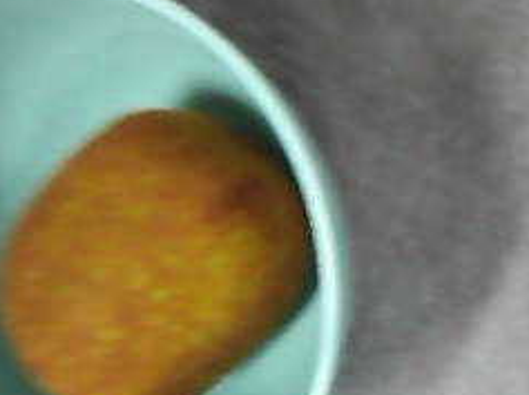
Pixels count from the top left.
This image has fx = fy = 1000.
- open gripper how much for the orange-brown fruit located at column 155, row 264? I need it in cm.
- I'd say 7.0 centimetres.
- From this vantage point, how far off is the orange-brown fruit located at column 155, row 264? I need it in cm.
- The orange-brown fruit located at column 155, row 264 sits about 19.6 centimetres away.
